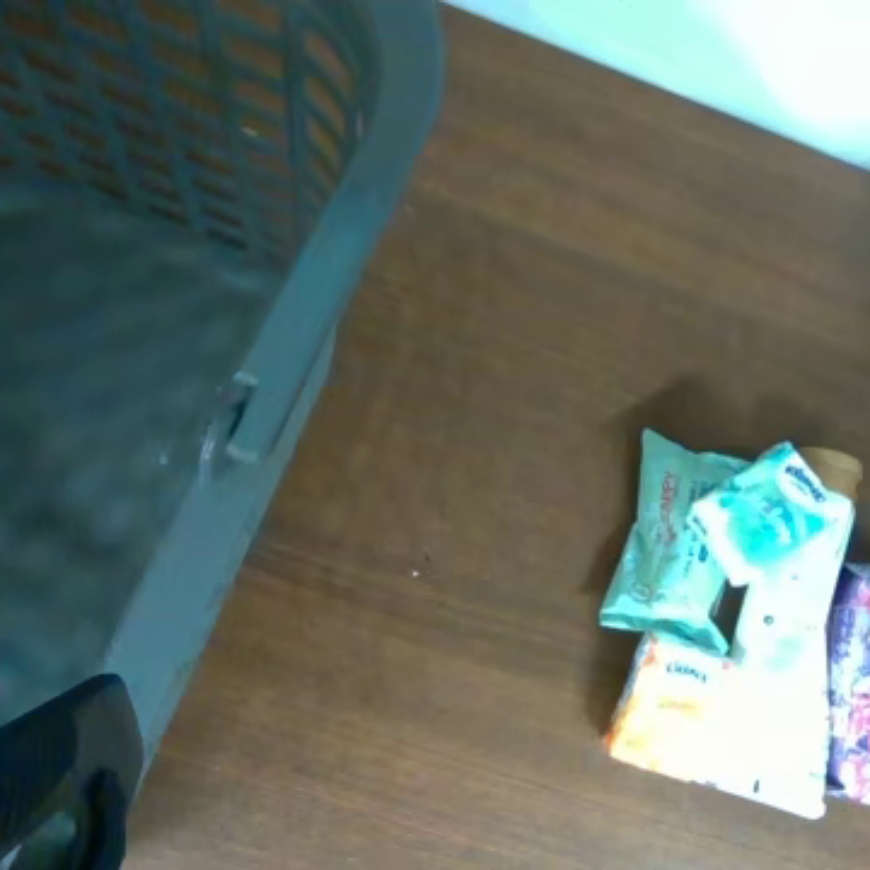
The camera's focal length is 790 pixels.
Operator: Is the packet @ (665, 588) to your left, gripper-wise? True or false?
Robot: false
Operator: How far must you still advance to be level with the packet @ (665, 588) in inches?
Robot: 11.9
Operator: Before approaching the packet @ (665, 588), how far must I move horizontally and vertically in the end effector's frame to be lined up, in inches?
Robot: right by 3.1, down by 8.3
